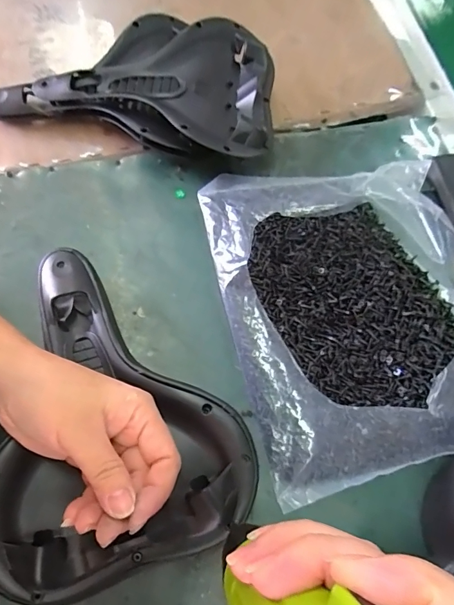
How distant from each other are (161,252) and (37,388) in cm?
20.8

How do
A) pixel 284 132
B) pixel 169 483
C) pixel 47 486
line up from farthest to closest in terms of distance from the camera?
pixel 284 132
pixel 47 486
pixel 169 483

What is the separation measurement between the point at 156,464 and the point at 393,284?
0.276 meters

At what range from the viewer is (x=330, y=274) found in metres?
0.393

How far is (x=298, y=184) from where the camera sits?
1.425 feet

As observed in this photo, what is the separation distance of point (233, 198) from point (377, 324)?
179 mm

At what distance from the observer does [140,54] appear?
442 mm

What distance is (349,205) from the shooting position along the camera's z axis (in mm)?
402

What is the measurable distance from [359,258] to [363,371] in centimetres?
11.0

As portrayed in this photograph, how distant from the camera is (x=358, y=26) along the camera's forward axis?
0.555 m

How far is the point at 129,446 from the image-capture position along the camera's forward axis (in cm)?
23.7

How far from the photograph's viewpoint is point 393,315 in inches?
14.94

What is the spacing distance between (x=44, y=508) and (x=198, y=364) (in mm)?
168

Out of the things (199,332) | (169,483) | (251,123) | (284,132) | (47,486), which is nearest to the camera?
(169,483)

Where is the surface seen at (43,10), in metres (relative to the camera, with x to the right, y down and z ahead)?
(-0.224, -0.347, 0.505)

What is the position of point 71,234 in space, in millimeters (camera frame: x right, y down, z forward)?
(-152, -64, 387)

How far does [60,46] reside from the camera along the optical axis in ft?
1.600

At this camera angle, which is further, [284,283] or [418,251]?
[418,251]

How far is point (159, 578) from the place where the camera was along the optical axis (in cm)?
28.7

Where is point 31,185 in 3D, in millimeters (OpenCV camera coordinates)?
(-196, -114, 397)

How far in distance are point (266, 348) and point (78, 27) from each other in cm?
45.1

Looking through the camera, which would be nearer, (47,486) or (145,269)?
(47,486)

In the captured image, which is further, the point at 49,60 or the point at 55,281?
the point at 49,60
